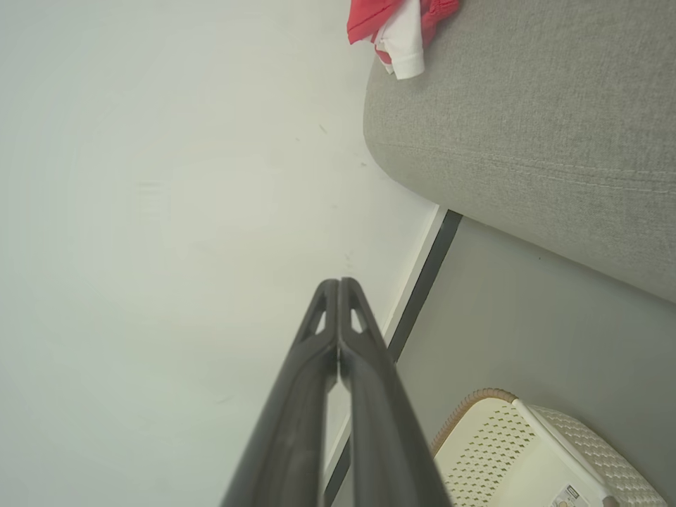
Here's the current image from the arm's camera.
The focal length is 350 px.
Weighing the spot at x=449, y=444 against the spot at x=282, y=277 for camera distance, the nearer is the spot at x=449, y=444.
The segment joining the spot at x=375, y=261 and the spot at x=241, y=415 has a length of 44.9cm.
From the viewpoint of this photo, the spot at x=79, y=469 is 68.0cm away.
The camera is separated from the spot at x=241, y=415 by 74.1cm.
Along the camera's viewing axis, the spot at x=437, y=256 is 73.6cm out.
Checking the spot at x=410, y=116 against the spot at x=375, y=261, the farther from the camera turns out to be the spot at x=375, y=261.
